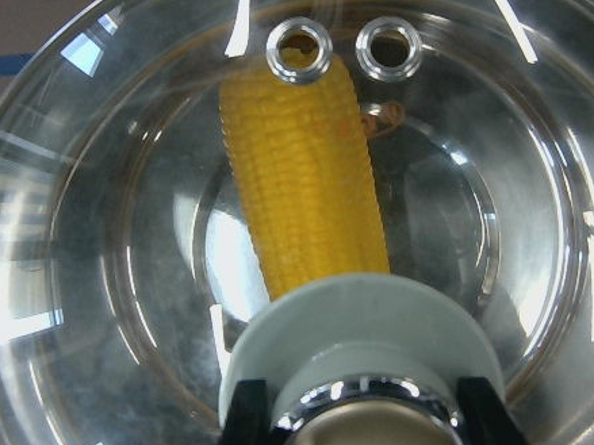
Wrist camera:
<question>I need the offset from my fingertips to the long yellow corn cob located at [294, 139] along my own left/right, up/down and forward/back axes. In centimetres, please.</question>
<answer>left 1.9 centimetres, up 6.8 centimetres, forward 6.2 centimetres</answer>
